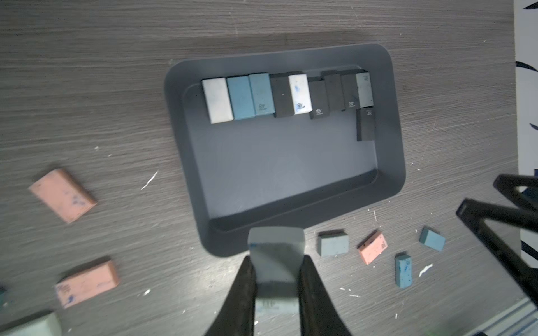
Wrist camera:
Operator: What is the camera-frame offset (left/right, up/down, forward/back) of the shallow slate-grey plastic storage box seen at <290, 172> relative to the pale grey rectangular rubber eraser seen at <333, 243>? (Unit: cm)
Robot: left by 6.2; up by 9.5; back by 1.5
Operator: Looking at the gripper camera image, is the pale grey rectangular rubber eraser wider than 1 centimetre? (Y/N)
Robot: Y.
